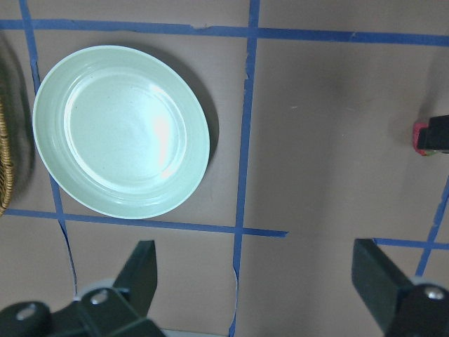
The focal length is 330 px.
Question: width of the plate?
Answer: My estimate is 0.197 meters.

